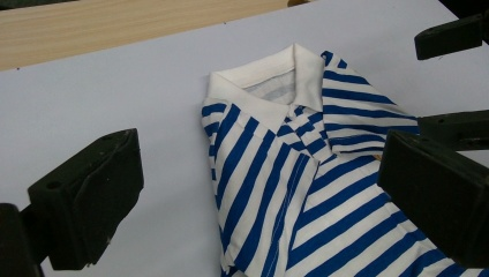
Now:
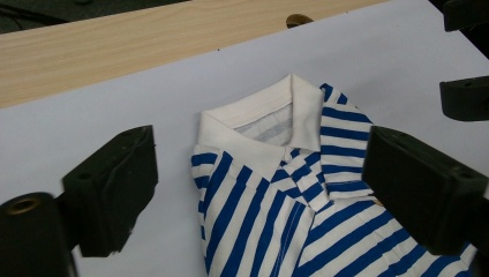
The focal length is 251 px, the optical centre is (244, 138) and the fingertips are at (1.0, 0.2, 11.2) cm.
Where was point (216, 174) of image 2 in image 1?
[225, 122]
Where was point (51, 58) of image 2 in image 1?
[68, 29]
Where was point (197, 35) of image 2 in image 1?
[204, 12]
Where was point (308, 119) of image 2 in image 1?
[310, 83]
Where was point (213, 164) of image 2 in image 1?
[223, 113]
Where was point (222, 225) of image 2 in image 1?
[231, 165]
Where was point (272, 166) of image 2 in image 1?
[277, 121]
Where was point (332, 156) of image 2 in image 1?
[334, 115]
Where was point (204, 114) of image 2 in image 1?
[214, 74]
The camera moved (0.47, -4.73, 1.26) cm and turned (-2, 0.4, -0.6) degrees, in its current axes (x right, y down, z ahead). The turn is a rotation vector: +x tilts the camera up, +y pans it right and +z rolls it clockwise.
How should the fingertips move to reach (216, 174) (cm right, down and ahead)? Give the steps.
In image 1: (225, 122)
Lens distortion: small
Without the rotation = (225, 122) rotated by (2, -0.4, 0.6) degrees = (223, 113)
Parallax in y = 113 - 174 = -61 px
Pixels from centre = 113 - 138 = -25 px
Depth = (focal length * move down - pixels from centre * move ahead) / parallax = (251 * (-4.73) - (-25) * 1.26) / (-61) = (-1187.23 - (-31.5)) / (-61) = -1155.73 / (-61) = 18.9 cm
Right of the camera = (x - centre x) * depth / focal length = (216 - 244) * 18.9 / 251 = -2.1 cm
Down from the camera = (y - centre y) * depth / focal length = (174 - 138) * 18.9 / 251 = 2.7 cm
From the fingertips = (right, down, depth) - fingertips = (-2.1, 2.7, 18.9) - (1.0, 0.2, 11.2) = (-3.1, 2.5, 7.7) cm
Between the fingers? no
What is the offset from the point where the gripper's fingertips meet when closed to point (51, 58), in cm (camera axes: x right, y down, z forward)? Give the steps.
In image 1: (68, 29)
Lens distortion: small
Without the rotation = (68, 29) rotated by (2, -0.4, 0.6) degrees = (64, 16)
Parallax in y = 16 - 58 = -42 px
Pixels from centre = 16 - 138 = -122 px
Depth = (focal length * move down - pixels from centre * move ahead) / parallax = (251 * (-4.73) - (-122) * 1.26) / (-42) = (-1187.23 - (-153.72)) / (-42) = -1033.51 / (-42) = 24.6 cm
Right of the camera ≈ -19.1 cm
Down from the camera ≈ -7.9 cm
From the fingertips = (right, down, depth) - fingertips = (-19.1, -7.9, 24.6) - (1.0, 0.2, 11.2) = (-20.1, -8.1, 13.4) cm
Between the fingers? no
